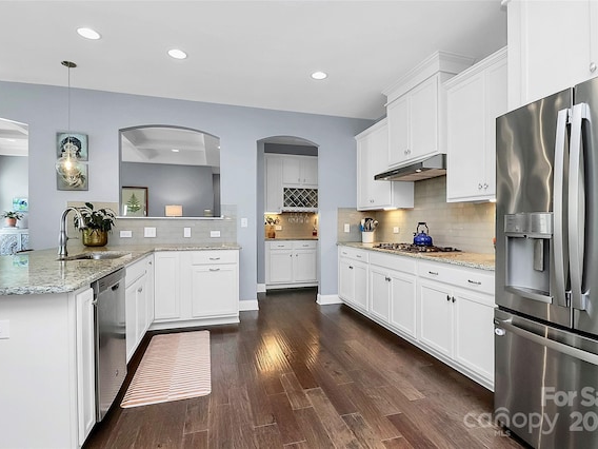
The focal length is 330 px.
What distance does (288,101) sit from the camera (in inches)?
163

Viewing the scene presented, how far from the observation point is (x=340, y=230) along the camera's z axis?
474 cm

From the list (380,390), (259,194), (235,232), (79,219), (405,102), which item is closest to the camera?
(380,390)

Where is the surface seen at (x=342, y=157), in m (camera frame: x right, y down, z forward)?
(0.64, -0.97, 4.74)

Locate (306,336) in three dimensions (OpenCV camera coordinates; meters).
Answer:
(0.09, 1.14, 3.34)

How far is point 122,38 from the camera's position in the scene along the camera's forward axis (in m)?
2.79

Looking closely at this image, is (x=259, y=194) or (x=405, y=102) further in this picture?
(x=259, y=194)

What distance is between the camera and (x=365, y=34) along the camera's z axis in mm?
2641

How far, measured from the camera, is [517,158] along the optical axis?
1.67 metres

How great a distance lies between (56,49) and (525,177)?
3824mm

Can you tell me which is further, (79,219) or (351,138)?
(351,138)

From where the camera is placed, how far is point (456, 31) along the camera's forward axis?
2.55m

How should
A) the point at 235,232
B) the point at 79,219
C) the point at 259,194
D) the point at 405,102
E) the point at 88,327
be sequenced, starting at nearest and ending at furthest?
the point at 88,327
the point at 79,219
the point at 405,102
the point at 235,232
the point at 259,194

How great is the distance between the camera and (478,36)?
2609mm

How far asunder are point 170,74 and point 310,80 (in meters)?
1.45

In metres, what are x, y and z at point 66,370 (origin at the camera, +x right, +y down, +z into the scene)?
(-1.03, 0.65, 1.50)

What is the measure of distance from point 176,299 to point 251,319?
0.90 metres

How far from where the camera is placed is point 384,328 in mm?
3544

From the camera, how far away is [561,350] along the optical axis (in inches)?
56.1

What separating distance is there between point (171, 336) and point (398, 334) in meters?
2.29

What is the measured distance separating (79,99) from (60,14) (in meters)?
1.56

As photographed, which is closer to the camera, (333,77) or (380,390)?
(380,390)

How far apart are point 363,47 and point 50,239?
3.92m
